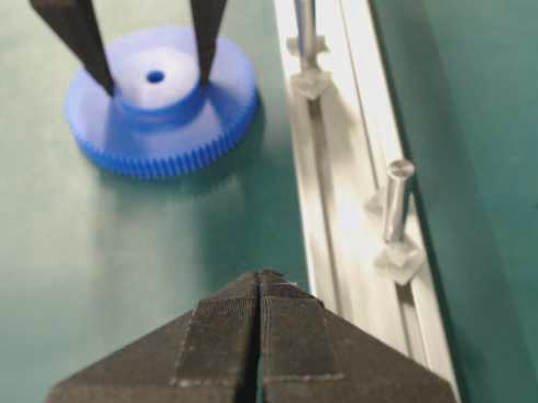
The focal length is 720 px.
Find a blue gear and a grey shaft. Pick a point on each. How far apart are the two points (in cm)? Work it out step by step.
Blue gear: pixel (166, 126), depth ≈ 41.0 cm
Grey shaft: pixel (402, 170), depth ≈ 31.3 cm
Gap across the image ≈ 12.4 cm
Depth gap = 41.0 − 31.3 = 9.7 cm
Distance = √(gap across the image² + depth gap²) = √(12.4² + 9.7²) = 15.7 cm
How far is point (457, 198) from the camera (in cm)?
39.3
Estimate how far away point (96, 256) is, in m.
0.39
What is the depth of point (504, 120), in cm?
42.0
